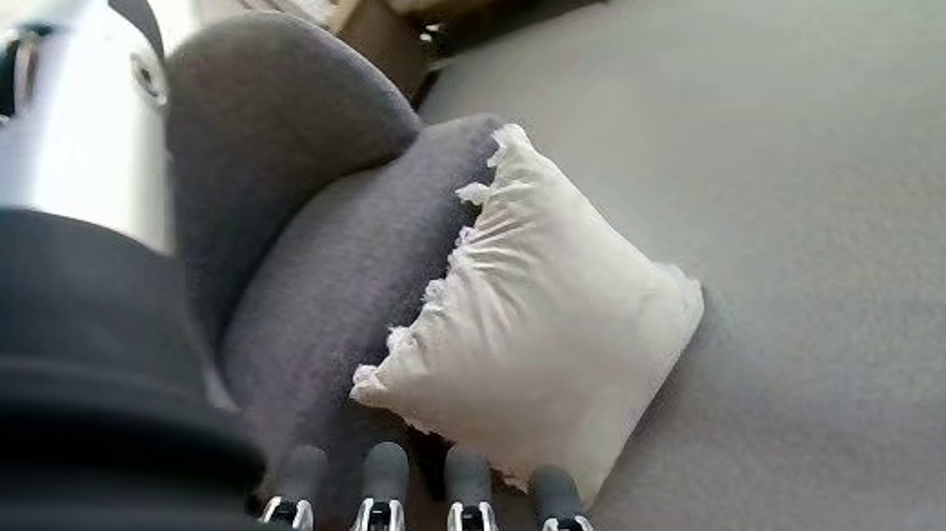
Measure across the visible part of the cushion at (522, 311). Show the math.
True span ≈ 35.5 cm
Endpoints: (447, 269), (659, 389)
Span in the image = √((659 − 447)² + (389 − 269)²) = 244 px
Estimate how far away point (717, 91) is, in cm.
114.6
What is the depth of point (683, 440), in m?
0.826
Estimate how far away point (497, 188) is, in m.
0.790
